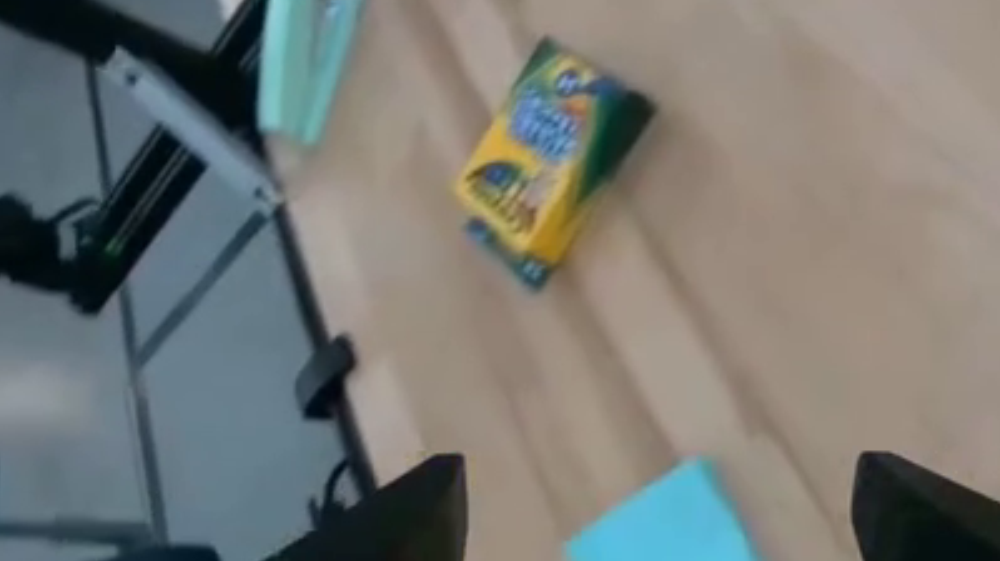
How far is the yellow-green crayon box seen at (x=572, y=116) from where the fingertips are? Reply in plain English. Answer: I'd put it at 0.327 m.
